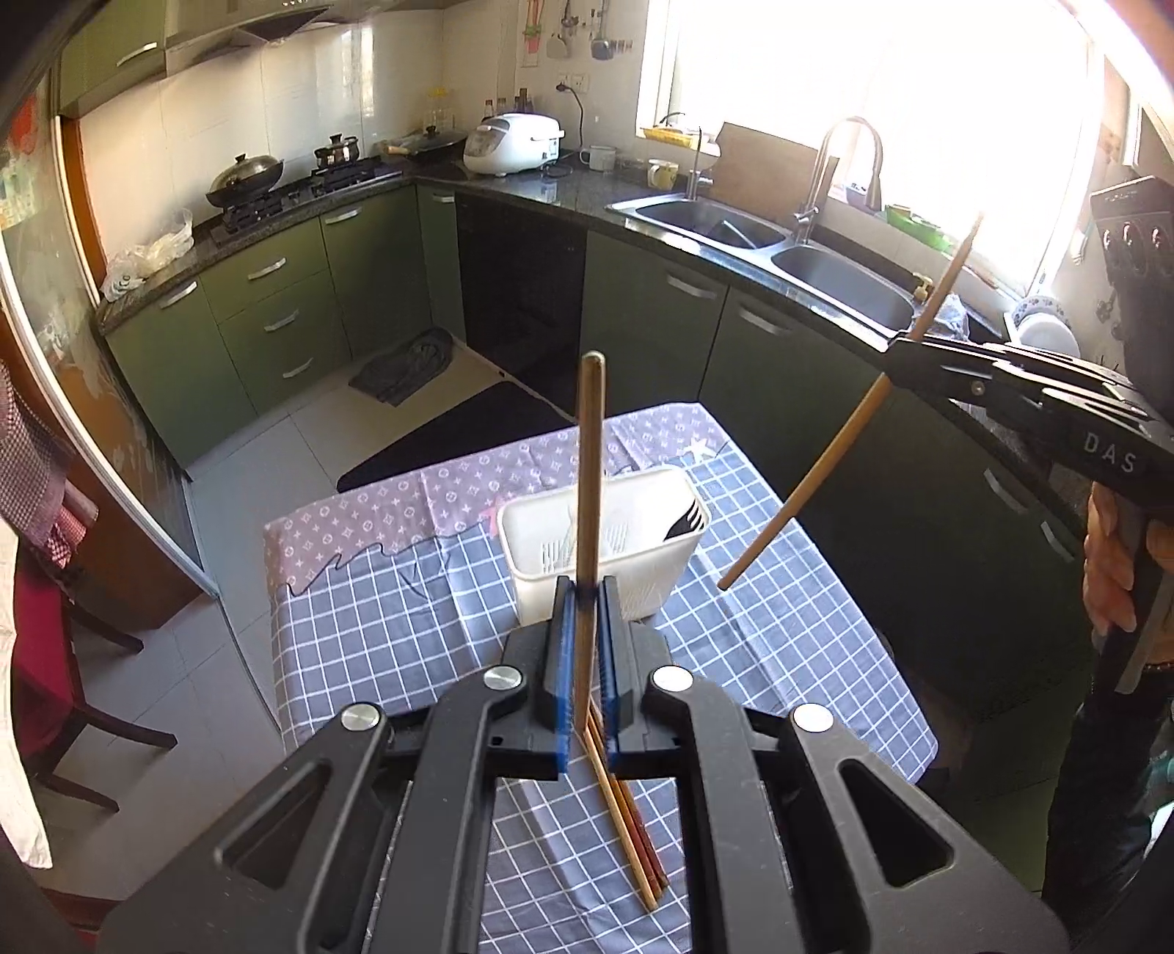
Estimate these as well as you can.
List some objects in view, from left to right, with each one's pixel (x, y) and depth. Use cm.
1. black gas stove: [235, 221]; 105.0 cm
2. small cooking pot: [340, 151]; 119.4 cm
3. white rice cooker: [505, 144]; 110.8 cm
4. white plastic basket: [537, 531]; 32.8 cm
5. white mug: [599, 158]; 130.2 cm
6. stainless steel sink: [724, 227]; 98.8 cm
7. wooden cutting board: [767, 176]; 101.5 cm
8. metal faucet: [805, 217]; 91.7 cm
9. stainless steel sink: [825, 271]; 97.3 cm

